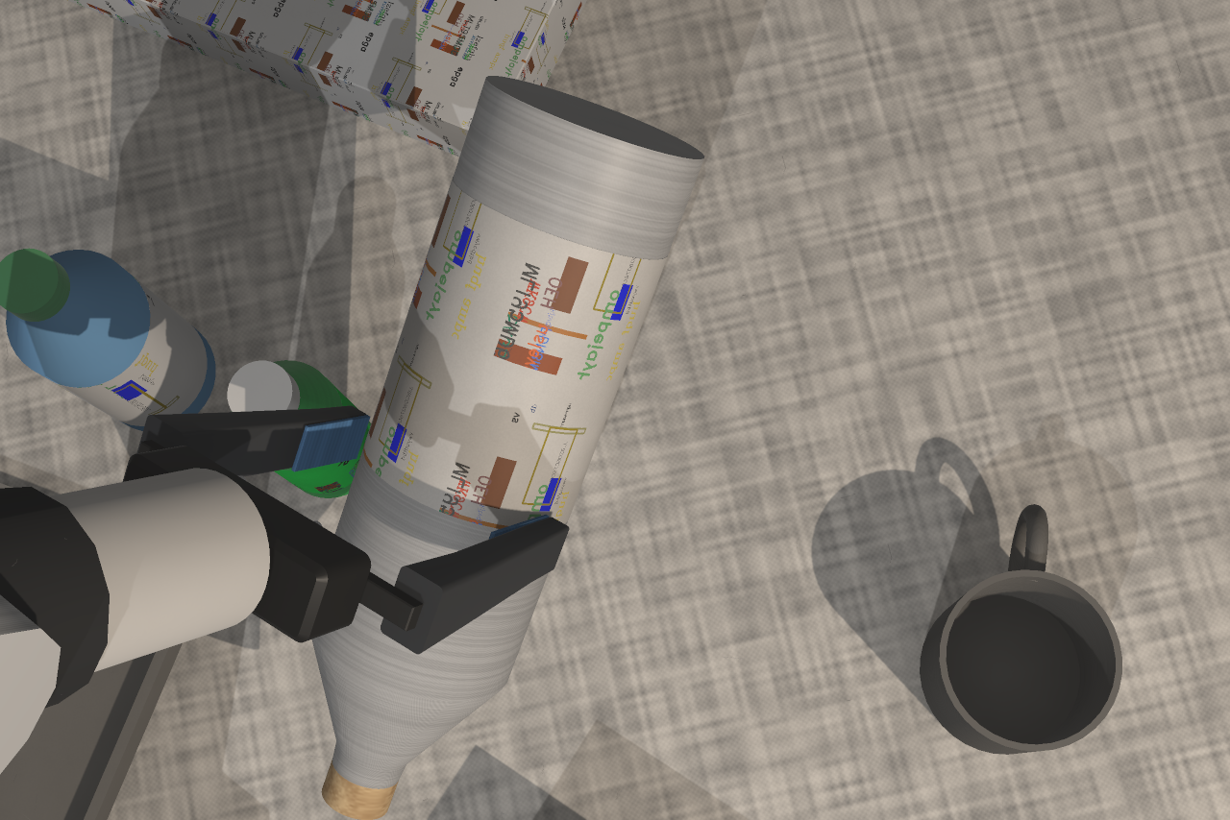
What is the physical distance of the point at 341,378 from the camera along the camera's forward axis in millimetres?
852

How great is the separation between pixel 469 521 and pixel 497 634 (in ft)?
0.178

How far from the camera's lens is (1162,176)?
2.768 feet

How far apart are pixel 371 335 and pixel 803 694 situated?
29.7 centimetres

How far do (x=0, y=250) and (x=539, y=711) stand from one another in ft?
1.299

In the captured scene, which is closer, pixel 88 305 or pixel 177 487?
pixel 177 487

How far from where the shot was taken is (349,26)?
2.764ft

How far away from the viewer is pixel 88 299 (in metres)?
0.724

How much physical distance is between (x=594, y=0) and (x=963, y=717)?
443 mm

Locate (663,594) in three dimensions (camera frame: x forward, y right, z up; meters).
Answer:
(0.813, 0.025, -0.095)

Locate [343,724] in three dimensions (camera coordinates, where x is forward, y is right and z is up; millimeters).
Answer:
(655, -112, -130)

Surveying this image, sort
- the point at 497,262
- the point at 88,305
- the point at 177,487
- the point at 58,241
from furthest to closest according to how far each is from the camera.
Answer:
the point at 58,241
the point at 88,305
the point at 497,262
the point at 177,487

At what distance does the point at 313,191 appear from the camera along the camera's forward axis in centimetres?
87.8

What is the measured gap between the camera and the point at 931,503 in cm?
81.3

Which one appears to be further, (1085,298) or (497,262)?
(1085,298)

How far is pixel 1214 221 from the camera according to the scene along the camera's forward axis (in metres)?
0.836

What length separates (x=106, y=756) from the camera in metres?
0.812
